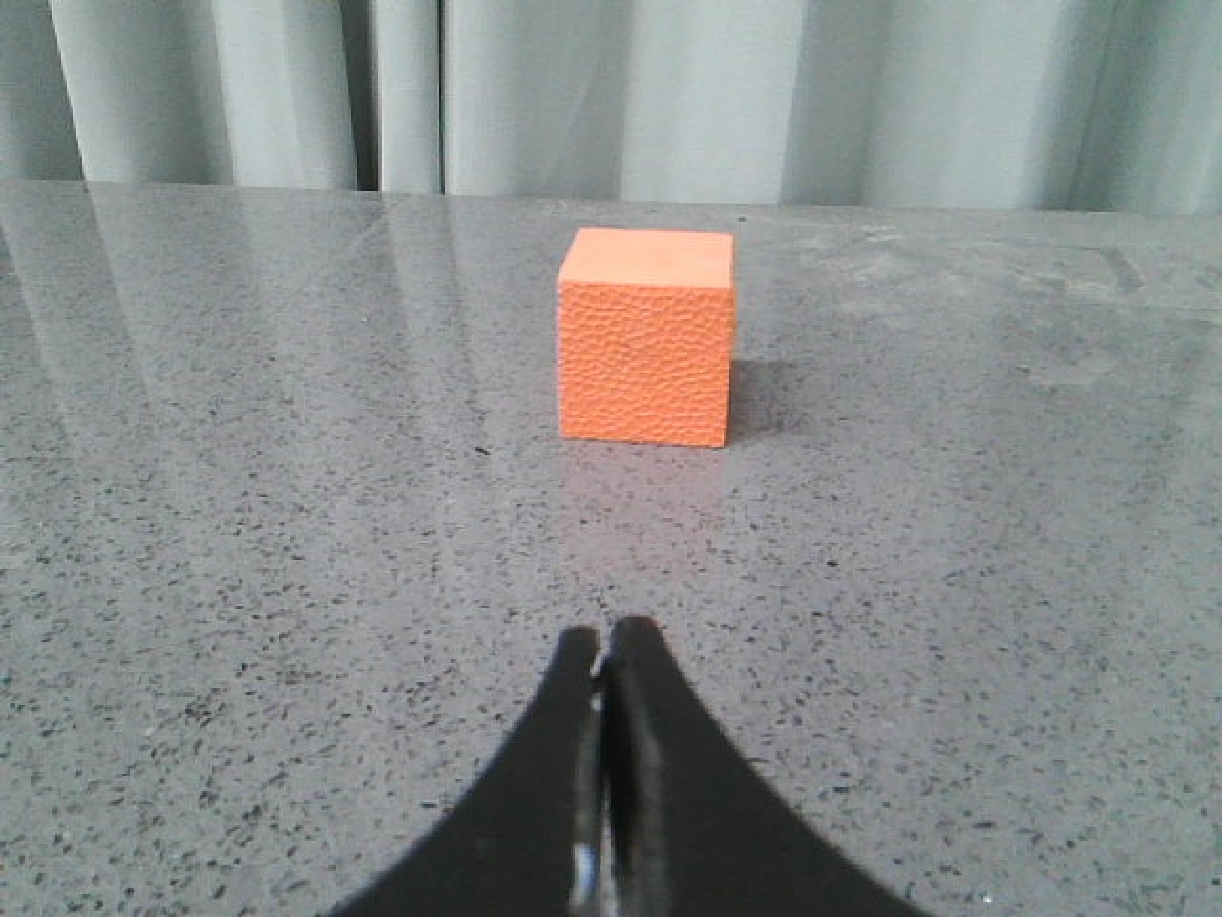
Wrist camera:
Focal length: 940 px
Let's figure out how wide the orange cube is. Answer in cm. Number only.
=> 5.8
i need the depth for the orange cube
Answer in cm. Number only.
=> 30.8
